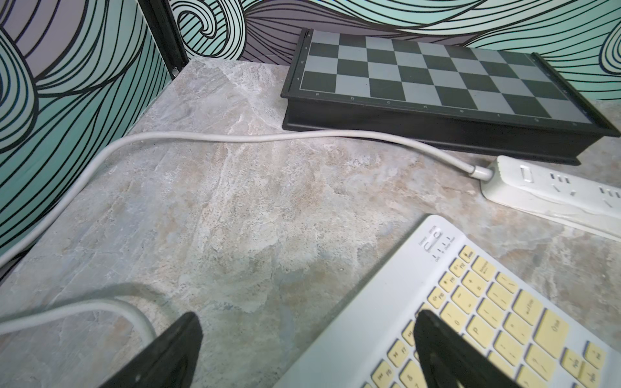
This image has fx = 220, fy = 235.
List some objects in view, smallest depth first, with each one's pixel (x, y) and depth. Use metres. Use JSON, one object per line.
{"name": "white cable", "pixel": [140, 323], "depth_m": 0.143}
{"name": "white keyboard", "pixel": [370, 344], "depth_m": 0.152}
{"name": "black chessboard box", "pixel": [492, 102], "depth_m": 0.254}

